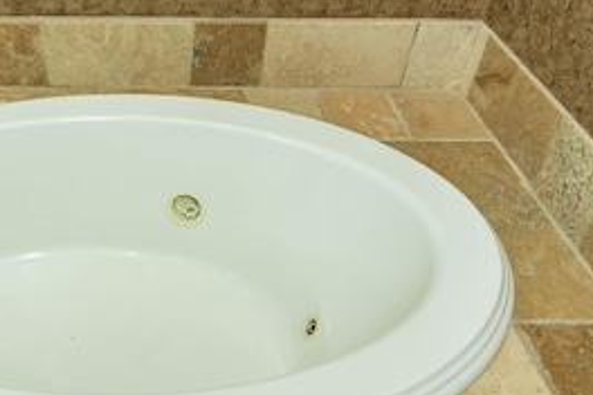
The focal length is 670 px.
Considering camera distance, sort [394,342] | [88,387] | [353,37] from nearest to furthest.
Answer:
[394,342], [88,387], [353,37]

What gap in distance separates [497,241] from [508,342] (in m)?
0.19

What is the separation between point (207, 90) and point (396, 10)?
46cm

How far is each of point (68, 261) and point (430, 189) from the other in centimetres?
80

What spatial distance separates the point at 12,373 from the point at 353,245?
736mm

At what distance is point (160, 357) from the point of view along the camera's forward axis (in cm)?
137

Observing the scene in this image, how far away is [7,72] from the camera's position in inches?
58.1

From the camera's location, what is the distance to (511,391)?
102cm

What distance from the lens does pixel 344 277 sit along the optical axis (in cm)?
139

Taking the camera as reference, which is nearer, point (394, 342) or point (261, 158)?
point (394, 342)

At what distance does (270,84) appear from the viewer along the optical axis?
5.42 ft

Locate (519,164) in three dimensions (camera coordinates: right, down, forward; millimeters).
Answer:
(439, -66, 1530)

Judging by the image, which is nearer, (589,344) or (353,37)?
(589,344)

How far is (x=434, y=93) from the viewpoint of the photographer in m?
1.74

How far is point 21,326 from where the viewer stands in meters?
1.35

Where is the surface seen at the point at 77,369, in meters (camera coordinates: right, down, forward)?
(-0.45, 0.35, 1.30)

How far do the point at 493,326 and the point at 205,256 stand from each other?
0.69 m

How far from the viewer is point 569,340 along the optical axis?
1.14 metres

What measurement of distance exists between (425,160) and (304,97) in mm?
321

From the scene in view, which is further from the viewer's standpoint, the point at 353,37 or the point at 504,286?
the point at 353,37

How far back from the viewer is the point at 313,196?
56.3 inches

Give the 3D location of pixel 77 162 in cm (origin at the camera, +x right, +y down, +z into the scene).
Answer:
(-48, -8, 140)

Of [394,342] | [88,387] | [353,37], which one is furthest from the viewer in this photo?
[353,37]
